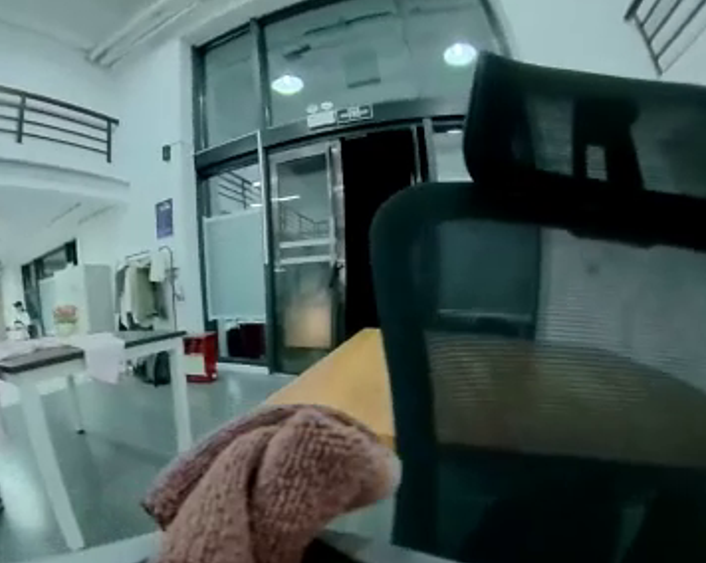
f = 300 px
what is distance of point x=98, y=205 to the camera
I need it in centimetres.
310.8 cm or so.
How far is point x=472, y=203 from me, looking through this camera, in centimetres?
27.9 cm, roughly.
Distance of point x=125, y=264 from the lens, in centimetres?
Looks like 291.5 cm.
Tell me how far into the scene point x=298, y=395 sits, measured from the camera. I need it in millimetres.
Roughly 396 mm.
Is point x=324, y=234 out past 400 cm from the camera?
No
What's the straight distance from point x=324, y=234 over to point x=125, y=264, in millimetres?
Around 2288 mm.
